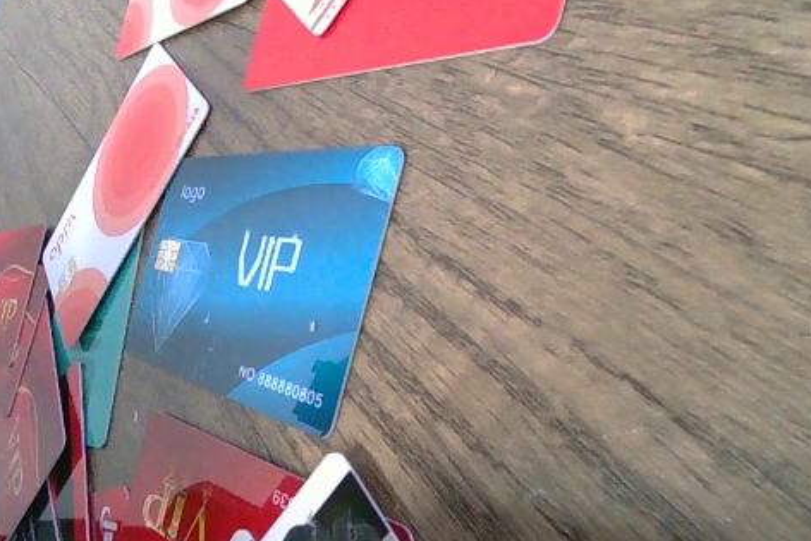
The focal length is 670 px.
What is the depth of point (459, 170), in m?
0.109
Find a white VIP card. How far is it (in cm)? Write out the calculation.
Position in the image: (153, 131)
Opposite edges: (56, 309), (183, 73)
Span in pixels = √((183 − 56)² + (309 − 73)²) = 268 px
Real span ≈ 8.6 cm
Distance = focal length × real span ÷ span in pixels = 670 × 8.6 ÷ 268 = 21.5 cm
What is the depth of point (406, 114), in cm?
12.1
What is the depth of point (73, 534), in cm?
18.1
